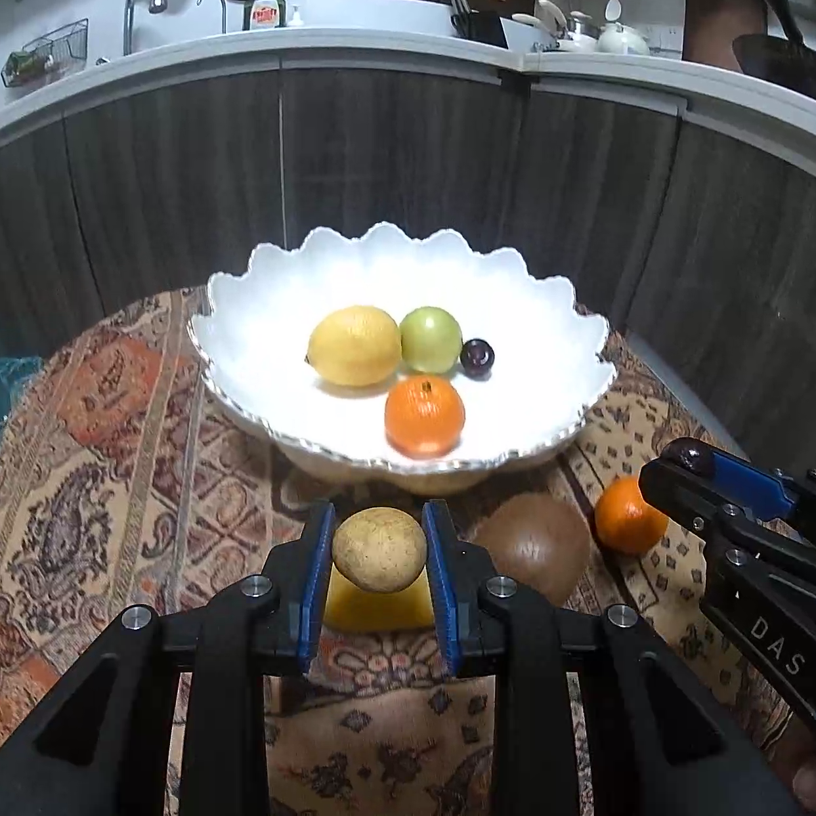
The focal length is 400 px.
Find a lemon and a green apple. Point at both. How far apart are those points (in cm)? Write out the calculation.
Lemon: pixel (355, 349), depth: about 24.6 cm
Green apple: pixel (432, 337), depth: about 26.7 cm
Difference across the image: about 5.1 cm
Depth difference = 26.7 - 24.6 = 2.1 cm
Total distance = sqrt(difference across the image^2 + depth difference^2) = sqrt(5.1^2 + 2.1^2) = 5.5 cm
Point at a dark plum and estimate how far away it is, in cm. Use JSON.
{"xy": [475, 358], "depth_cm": 28.1}
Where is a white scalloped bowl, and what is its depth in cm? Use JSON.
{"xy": [537, 393], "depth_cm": 27.1}
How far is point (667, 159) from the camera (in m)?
0.323
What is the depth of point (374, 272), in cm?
36.0
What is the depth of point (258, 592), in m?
0.073
